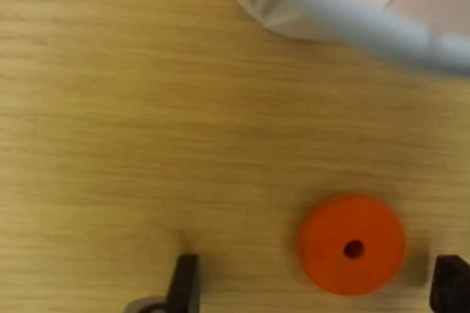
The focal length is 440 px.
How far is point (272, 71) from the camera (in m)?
0.141
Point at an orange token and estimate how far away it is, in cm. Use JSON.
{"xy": [351, 243], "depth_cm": 15.2}
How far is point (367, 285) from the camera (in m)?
0.151
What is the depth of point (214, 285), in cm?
16.1
